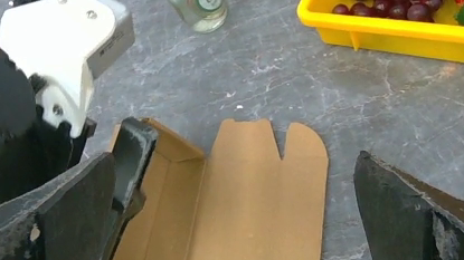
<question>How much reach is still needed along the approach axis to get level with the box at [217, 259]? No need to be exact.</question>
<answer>Approx. 8 centimetres</answer>
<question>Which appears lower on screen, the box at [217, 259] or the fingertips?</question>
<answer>The box at [217, 259]</answer>
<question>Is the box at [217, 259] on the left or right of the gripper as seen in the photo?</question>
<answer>Left</answer>
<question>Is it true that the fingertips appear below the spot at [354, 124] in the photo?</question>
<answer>Yes</answer>
